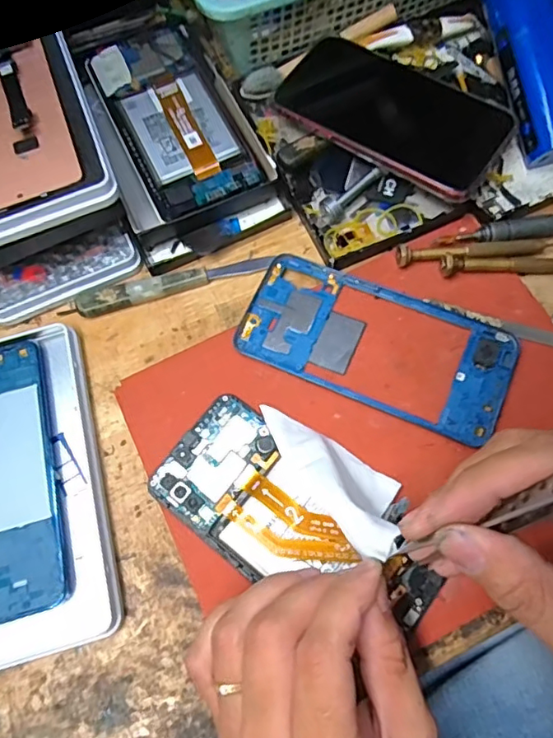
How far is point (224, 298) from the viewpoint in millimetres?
353

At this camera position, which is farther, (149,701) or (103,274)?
(103,274)

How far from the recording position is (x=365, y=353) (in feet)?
1.074

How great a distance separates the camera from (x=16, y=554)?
0.296 metres

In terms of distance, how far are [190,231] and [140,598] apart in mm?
223

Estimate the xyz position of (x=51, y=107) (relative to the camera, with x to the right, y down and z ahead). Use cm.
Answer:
(-13.3, -15.5, 32.4)

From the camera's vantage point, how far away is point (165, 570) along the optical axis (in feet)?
0.968

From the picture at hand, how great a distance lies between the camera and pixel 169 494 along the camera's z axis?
11.72 inches

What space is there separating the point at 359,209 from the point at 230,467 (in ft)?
0.632

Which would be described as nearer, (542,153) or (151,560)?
(151,560)

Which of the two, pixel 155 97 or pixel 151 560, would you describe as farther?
pixel 155 97

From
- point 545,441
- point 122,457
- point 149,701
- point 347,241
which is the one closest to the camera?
point 545,441

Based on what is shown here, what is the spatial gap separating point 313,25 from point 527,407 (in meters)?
0.297

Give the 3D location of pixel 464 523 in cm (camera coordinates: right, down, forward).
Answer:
(6.4, 5.2, 18.5)

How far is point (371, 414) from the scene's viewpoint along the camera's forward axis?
1.027ft

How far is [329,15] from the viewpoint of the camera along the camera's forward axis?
0.382m

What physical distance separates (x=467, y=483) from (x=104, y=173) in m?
0.245

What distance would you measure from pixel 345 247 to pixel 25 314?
20.9cm

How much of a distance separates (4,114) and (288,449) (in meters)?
0.259

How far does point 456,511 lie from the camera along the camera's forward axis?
186 mm

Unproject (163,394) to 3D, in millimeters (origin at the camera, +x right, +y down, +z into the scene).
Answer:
(-67, 15, 326)

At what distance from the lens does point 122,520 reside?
305 millimetres

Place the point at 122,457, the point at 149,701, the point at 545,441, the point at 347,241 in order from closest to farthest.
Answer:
the point at 545,441
the point at 149,701
the point at 122,457
the point at 347,241
